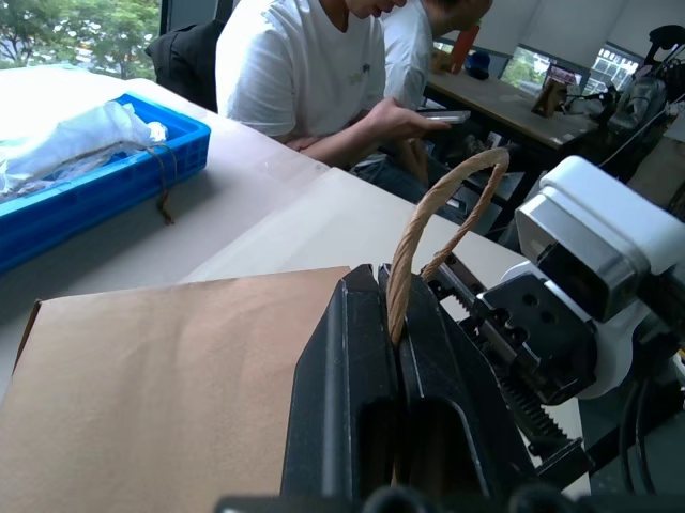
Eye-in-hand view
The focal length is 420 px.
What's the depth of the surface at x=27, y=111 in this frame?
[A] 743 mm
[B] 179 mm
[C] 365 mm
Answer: [C]
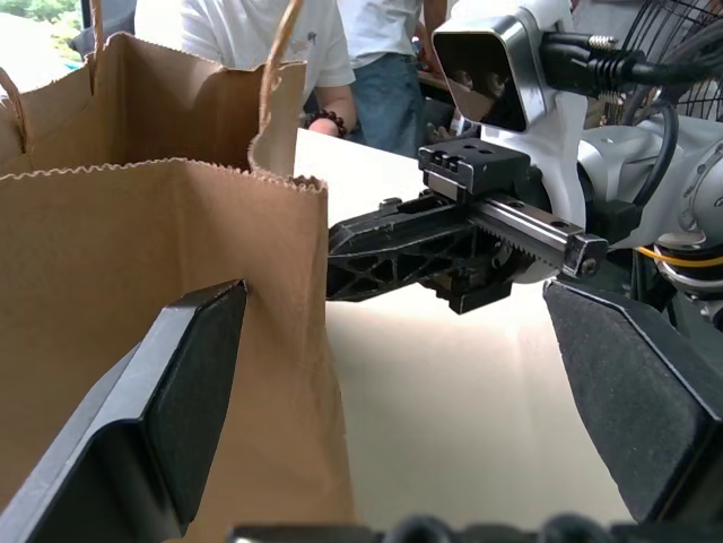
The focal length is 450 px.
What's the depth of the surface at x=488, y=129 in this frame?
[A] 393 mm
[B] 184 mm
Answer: [B]
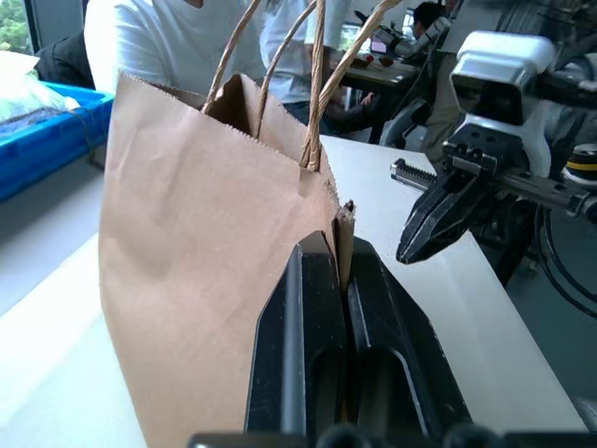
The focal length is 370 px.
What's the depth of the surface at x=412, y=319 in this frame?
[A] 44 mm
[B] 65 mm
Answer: [B]
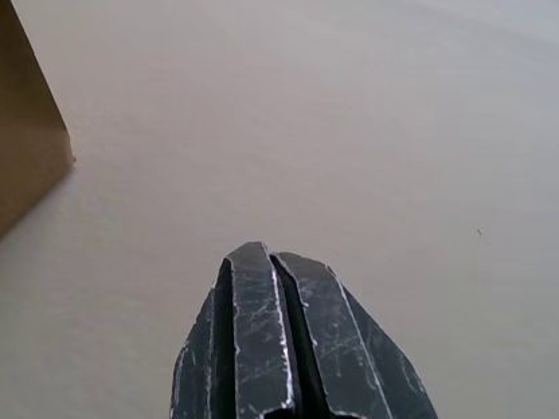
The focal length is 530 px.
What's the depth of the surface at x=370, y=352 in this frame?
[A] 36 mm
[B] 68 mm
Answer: [B]
